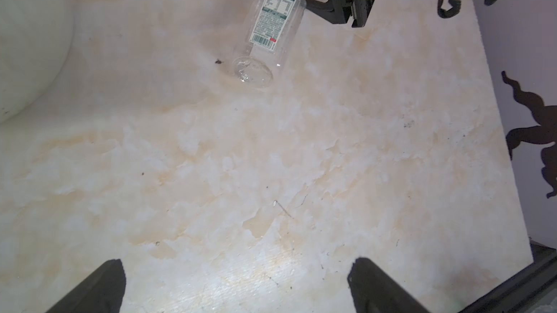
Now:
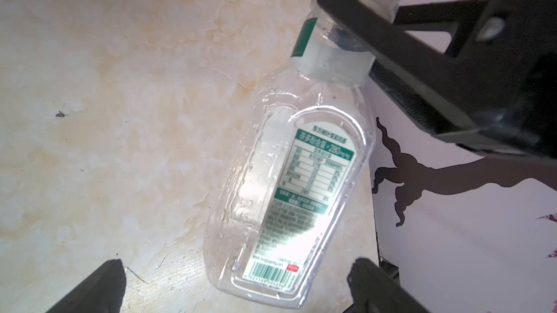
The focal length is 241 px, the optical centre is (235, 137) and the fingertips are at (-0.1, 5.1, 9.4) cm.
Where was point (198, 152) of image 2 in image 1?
[326, 98]
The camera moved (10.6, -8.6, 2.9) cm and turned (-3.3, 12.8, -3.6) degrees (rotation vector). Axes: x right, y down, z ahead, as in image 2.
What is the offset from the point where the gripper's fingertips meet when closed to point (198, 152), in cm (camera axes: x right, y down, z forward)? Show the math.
Same point in image 1: (326, 98)
Lens distortion: small
With the camera's turn undone = (326, 98) rotated by (3.3, -12.8, 3.6) degrees = (272, 90)
Shift in x = 272 - 198 = 74 px
Pixels from centre = 272 - 235 = 37 px
Depth = (focal length * move right - pixels from centre * move ahead) / shift = (241 * 10.6 - 37 * 2.9) / 74 = (2554.6 - 107.3) / 74 = 2447.3 / 74 = 33.1 cm
Right of the camera ~ -5.0 cm
Down from the camera ~ 1.9 cm
Offset = (right, down, depth) - fingertips = (-5.0, 1.9, 33.1) - (-0.1, 5.1, 9.4) = (-4.9, -3.2, 23.7) cm
Would closing now pinch that exact spot? no
